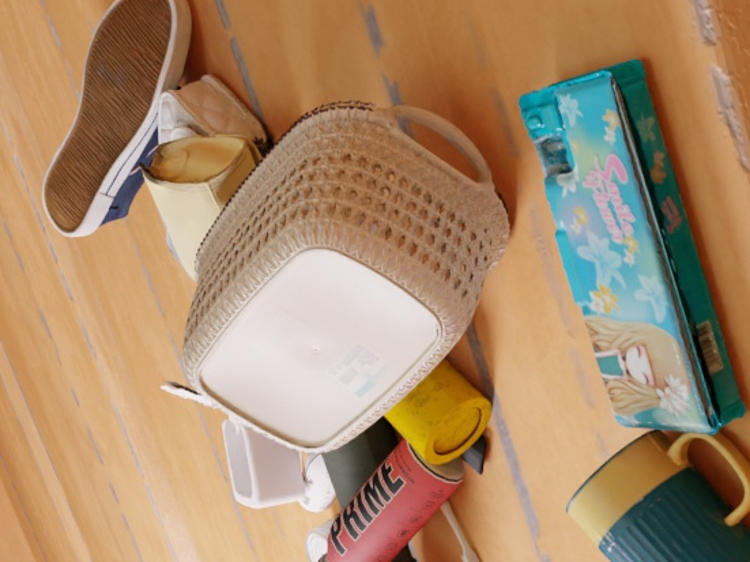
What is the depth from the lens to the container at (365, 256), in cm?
88.9
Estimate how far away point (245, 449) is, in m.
1.250
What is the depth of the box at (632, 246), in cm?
76.7
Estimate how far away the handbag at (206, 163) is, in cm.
119.6
